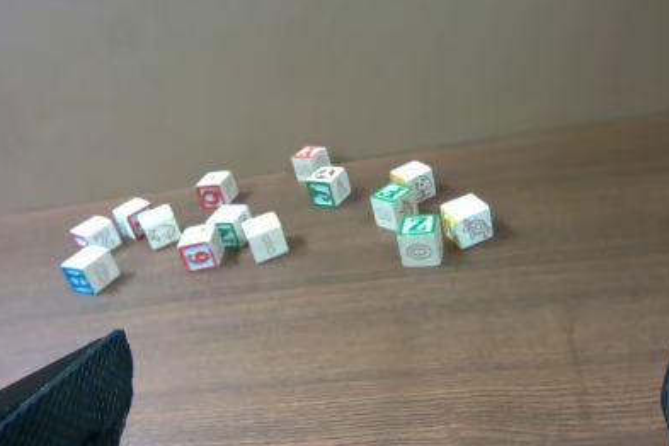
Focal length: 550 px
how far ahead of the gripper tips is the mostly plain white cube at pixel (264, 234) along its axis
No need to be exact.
0.34 metres
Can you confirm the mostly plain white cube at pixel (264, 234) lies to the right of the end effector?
No
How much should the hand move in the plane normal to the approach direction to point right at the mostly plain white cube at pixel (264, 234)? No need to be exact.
Left: 0.12 metres, then down: 0.18 metres
